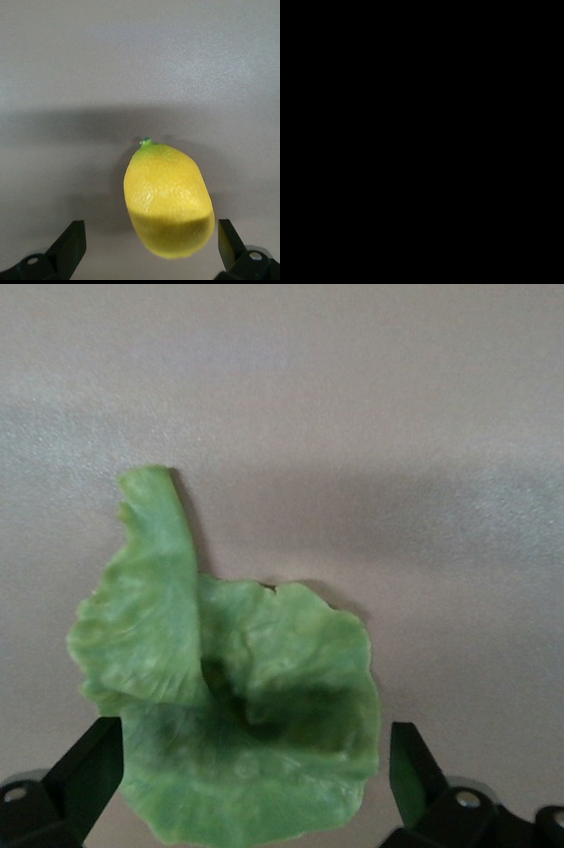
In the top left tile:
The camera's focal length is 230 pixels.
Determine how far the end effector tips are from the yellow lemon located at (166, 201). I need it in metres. Approx. 0.03 metres.
